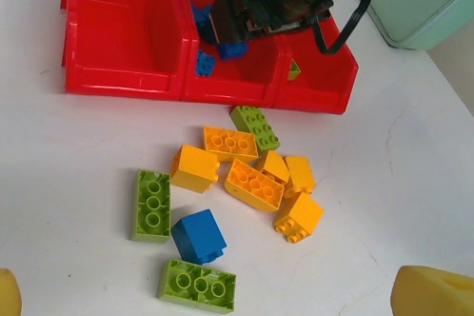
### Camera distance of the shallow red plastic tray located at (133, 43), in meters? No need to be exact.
~0.46 m.

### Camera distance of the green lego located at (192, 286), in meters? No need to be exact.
~0.31 m.

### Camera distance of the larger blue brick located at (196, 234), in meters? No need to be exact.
~0.33 m.

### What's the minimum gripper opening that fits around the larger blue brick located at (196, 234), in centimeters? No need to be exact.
~4 cm.

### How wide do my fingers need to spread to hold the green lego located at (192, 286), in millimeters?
~33 mm.

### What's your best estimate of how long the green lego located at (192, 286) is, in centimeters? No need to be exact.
~7 cm.

